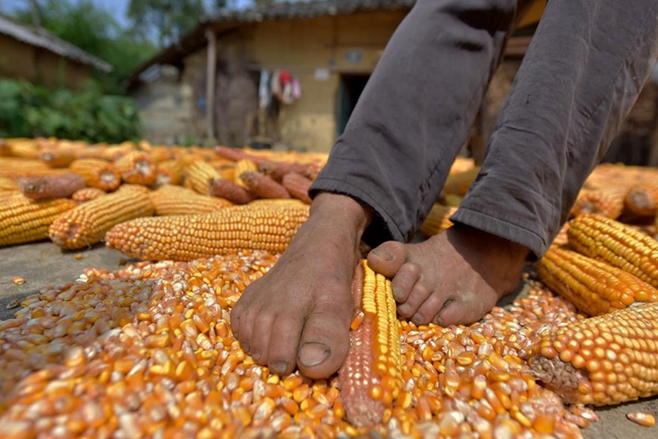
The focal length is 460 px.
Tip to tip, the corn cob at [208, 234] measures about 6.9 inches.
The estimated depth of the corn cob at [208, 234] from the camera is 15.5 inches.
